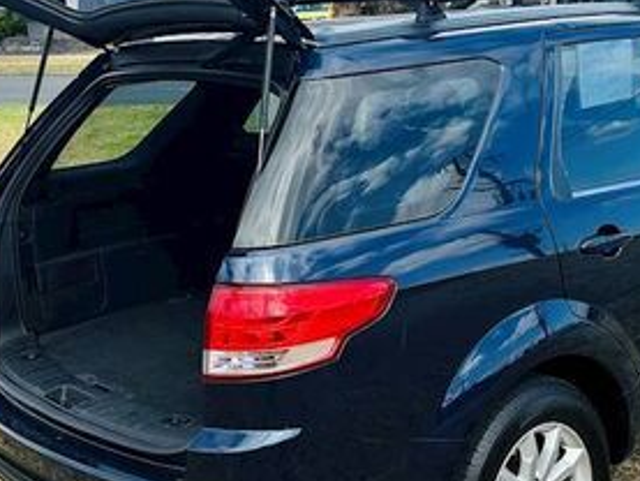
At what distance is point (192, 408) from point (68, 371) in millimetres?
564

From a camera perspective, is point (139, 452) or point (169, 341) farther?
point (169, 341)

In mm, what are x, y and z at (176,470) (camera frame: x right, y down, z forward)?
(-353, 566, 2788)

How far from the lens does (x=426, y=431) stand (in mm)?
2778

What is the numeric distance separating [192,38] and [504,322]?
51.5 inches

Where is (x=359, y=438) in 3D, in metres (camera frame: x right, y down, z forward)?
(0.10, 0.48, 2.70)

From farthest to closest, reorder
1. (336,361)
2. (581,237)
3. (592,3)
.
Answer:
(592,3) → (581,237) → (336,361)

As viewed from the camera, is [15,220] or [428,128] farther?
[15,220]

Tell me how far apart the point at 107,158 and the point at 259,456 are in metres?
1.67

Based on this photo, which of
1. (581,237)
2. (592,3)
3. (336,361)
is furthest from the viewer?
(592,3)

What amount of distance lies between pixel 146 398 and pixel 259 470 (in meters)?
0.83

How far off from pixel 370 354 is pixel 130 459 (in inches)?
28.8

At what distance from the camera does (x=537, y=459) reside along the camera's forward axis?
10.1 ft

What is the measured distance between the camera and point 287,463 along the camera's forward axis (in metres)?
2.65

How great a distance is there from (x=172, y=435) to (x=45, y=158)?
1248 mm

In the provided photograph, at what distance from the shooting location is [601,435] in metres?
3.23

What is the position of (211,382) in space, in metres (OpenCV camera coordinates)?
(-0.26, 0.34, 2.67)

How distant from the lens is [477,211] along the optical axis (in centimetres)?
291

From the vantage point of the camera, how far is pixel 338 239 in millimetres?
2693

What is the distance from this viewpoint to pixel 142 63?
140 inches

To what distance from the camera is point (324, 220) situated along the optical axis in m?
2.71

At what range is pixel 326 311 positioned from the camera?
262cm

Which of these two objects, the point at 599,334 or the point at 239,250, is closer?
the point at 239,250
